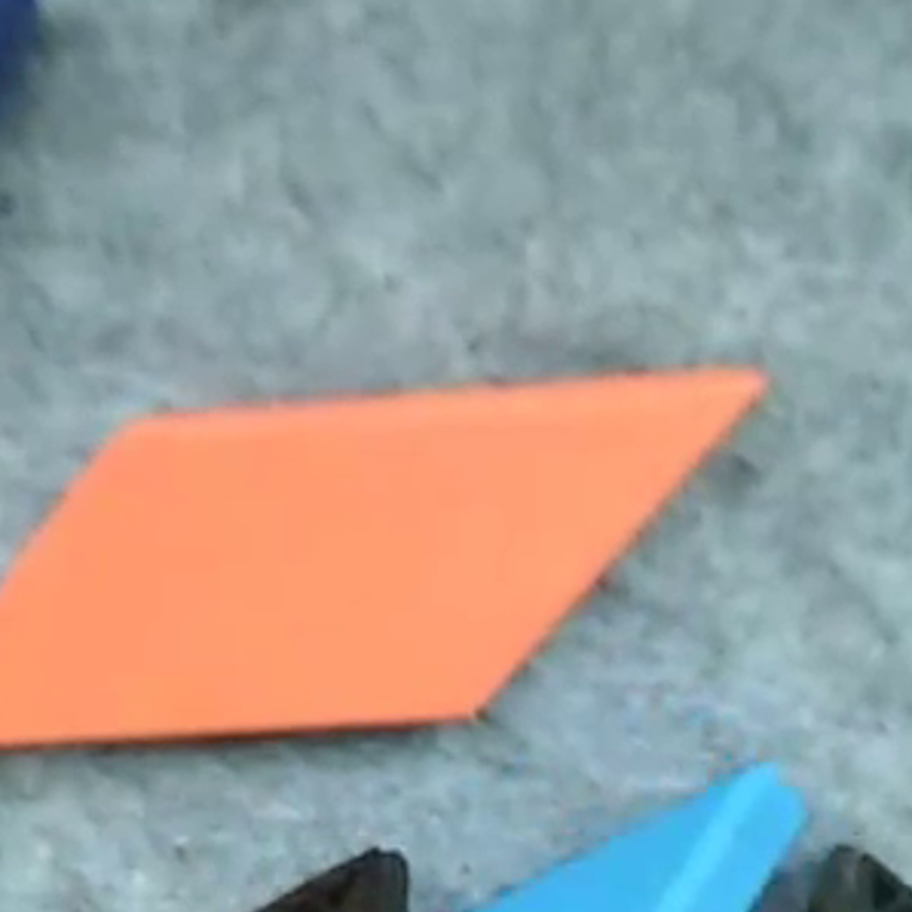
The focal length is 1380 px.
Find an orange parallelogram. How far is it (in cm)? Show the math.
Location: (255, 570)
Opposite edges: (314, 402), (341, 726)
Size in the image = √((341 - 314)² + (726 - 402)²) = 325 px
Physical size ≈ 2.5 cm
Distance from the camera = focal length × physical size / size in the image = 1380 × 2.5 / 325 = 10.6 cm
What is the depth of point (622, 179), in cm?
10.7
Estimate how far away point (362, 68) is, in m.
0.106
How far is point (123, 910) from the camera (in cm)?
12.6
